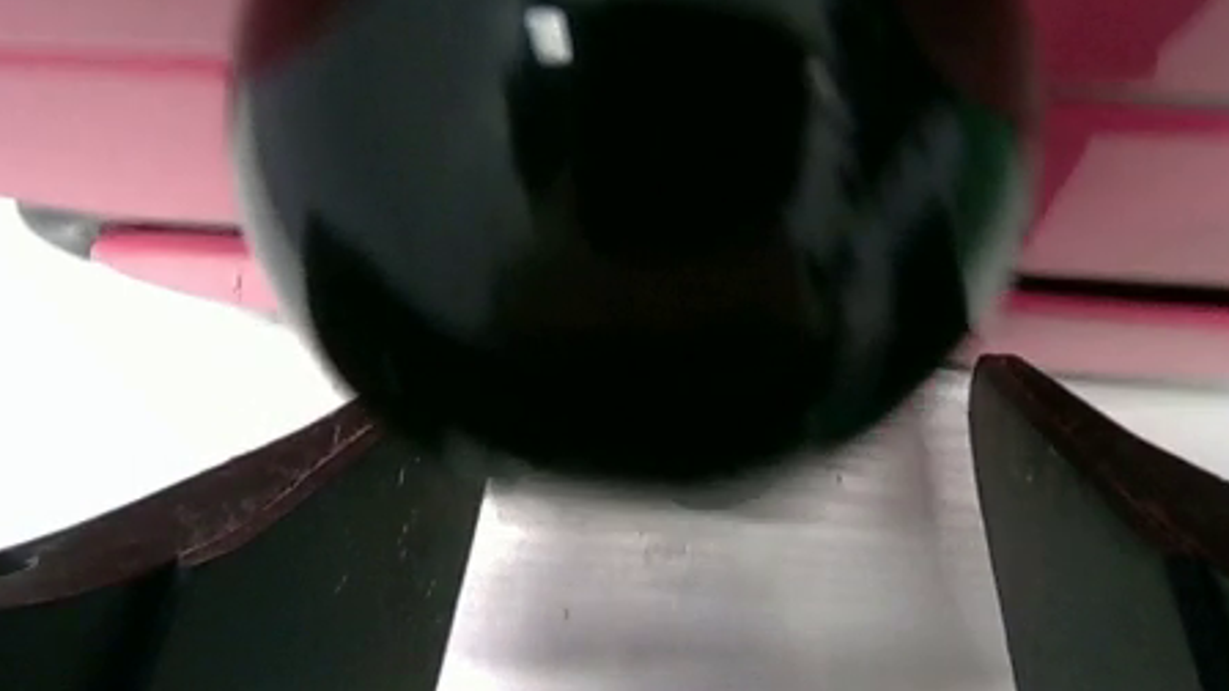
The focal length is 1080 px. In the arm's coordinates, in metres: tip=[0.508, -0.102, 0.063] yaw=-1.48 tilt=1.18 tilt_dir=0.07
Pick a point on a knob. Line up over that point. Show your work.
Knob: at (632, 100)
Spot straight below the gripper: (732, 374)
Error right in the image ~ -0.009 m
Error up in the image ~ 0.004 m
Image right, in the arm's axes = (cos(yaw), sin(yaw)) = (cos(-1.48), sin(-1.48)) = (0.091, -0.996)
Image up, in the arm's axes = (-sin(yaw), cos(yaw)) = (0.996, 0.091)
Move = error right * image right + error up * image up = -0.009 * (0.091, -0.996) + 0.004 * (0.996, 0.091) = (0.003, 0.009) m
Goal = tip + move = (0.508, -0.102) + (0.003, 0.009) = (0.511, -0.093) m
Distance to move = sqrt(0.003**2 + 0.009**2) = 0.009 m
Lined up to begin with (within 0.02 m)? 0.009 < 0.02, so yes
